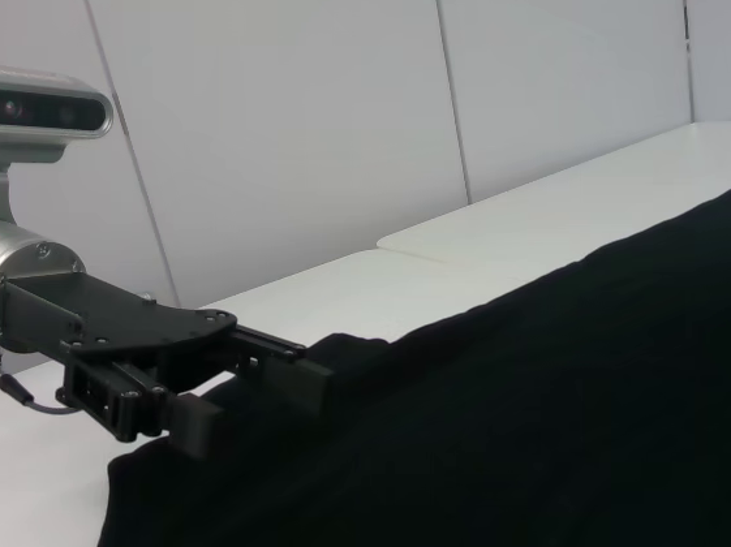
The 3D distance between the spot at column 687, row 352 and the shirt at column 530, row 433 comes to 12.8 centimetres.
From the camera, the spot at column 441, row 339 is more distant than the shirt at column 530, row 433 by 15.0 centimetres.
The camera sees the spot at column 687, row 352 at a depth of 49.3 centimetres.
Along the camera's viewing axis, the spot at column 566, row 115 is 110.8 centimetres out.
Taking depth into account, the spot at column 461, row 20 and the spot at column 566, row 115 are 21.3 centimetres apart.
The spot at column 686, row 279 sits 60.8 centimetres from the camera.
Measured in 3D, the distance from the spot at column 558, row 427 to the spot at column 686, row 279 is 23.4 centimetres.
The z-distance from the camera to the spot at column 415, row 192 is 102.1 centimetres.
